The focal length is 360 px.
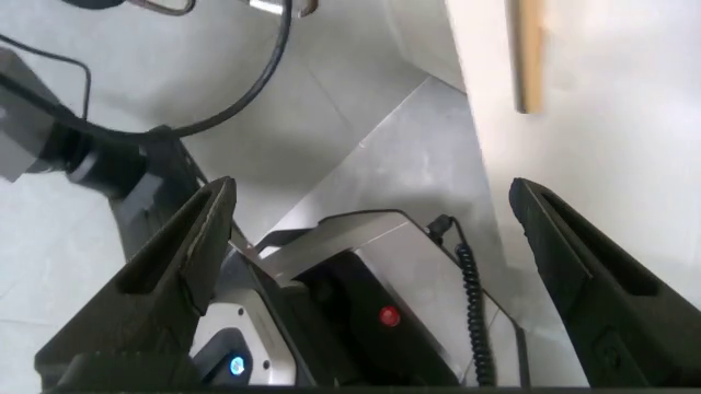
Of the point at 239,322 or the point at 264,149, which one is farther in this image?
the point at 264,149

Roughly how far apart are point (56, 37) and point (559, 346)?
0.926m

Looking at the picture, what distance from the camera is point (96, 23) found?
526 mm

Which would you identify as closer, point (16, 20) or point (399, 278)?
point (16, 20)

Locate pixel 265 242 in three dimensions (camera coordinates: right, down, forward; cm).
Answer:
(-18.5, 9.5, 77.8)

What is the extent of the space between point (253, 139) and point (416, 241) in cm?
41.3

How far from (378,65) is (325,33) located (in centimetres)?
16.3

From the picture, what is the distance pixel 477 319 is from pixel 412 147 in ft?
1.402

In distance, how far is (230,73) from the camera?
0.669 m

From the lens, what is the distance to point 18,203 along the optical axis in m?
0.602

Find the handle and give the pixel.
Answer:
(529, 54)

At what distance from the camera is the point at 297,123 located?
81.8 centimetres

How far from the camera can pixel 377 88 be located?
2.849 feet

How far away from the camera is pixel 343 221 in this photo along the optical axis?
0.747m

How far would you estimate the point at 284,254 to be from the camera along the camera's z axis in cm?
71.6

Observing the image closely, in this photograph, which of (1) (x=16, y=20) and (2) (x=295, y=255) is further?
(2) (x=295, y=255)

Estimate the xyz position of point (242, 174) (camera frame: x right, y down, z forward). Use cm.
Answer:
(-25.5, -5.6, 84.4)

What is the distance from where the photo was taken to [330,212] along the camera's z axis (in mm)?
964
